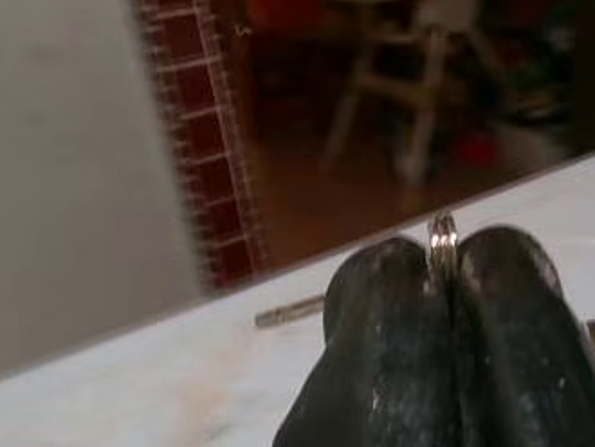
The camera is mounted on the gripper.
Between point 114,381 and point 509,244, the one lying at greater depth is point 114,381.
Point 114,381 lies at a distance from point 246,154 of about 0.441 m.
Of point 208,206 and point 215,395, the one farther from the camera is point 208,206.
